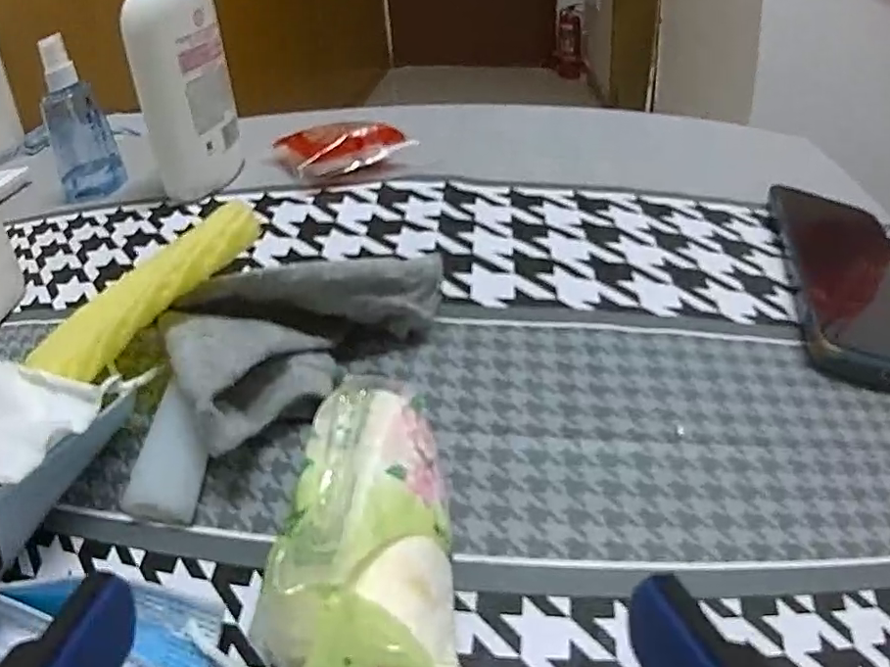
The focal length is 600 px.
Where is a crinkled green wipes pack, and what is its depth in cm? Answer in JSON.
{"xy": [354, 616], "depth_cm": 11.1}
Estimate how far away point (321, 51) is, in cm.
214.0
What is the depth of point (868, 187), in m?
0.953
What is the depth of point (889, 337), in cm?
18.2
